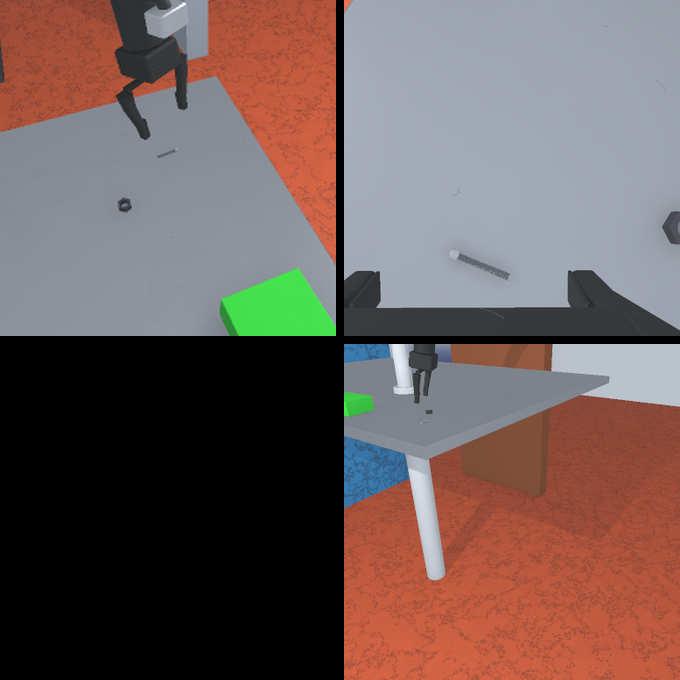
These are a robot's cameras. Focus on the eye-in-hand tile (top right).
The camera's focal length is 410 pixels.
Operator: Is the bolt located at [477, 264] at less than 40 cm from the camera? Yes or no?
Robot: yes
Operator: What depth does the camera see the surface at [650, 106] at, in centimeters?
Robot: Depth: 21.9 cm.
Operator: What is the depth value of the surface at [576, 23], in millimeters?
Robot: 222 mm.
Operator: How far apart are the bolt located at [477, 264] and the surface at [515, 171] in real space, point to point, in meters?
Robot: It comes to 0.050 m.
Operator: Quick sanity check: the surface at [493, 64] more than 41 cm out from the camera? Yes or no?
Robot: no
